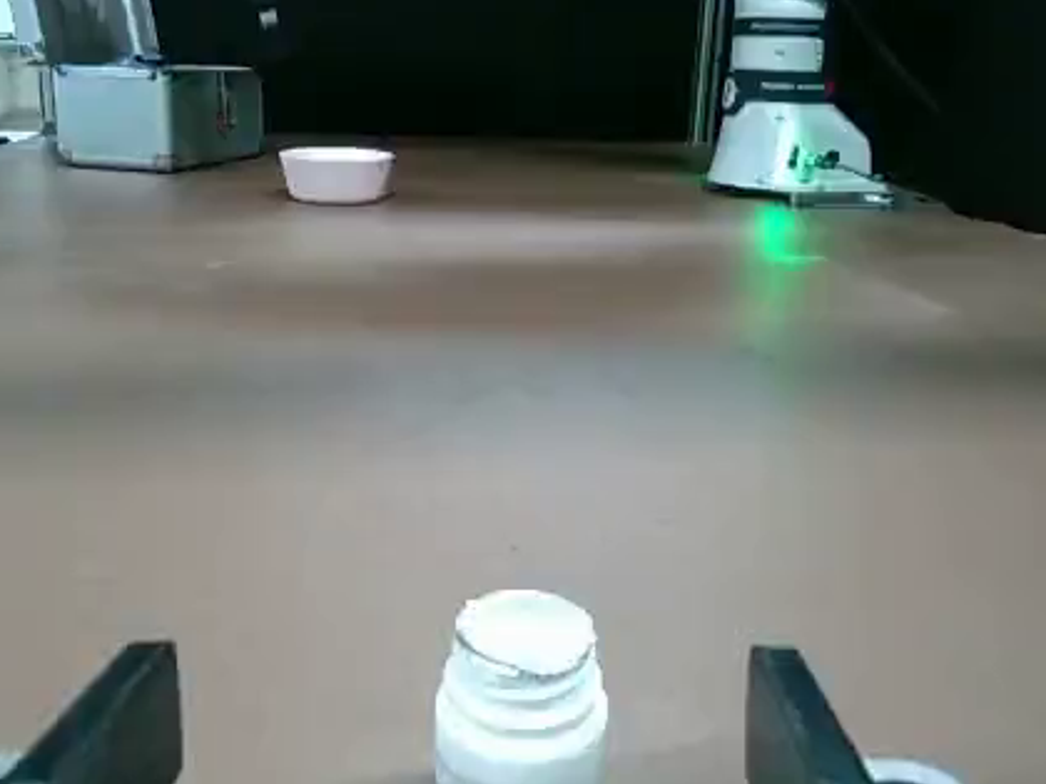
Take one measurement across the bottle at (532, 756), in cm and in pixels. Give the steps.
Actual size ~ 3.2 cm
Endpoints: (433, 755), (603, 757)
Size in the image = sqrt((603 - 433)**2 + (757 - 755)**2) = 170 px
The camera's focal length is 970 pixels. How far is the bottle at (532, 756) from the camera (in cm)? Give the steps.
Depth = focal length * actual size / size in the image = 970 * 3.2 / 170 = 18.3 cm
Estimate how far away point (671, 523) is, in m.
0.344
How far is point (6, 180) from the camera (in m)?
1.065
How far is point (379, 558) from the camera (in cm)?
31.3
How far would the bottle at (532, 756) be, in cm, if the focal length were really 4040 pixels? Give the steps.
Depth = focal length * actual size / size in the image = 4040 * 3.2 / 170 = 76.0 cm
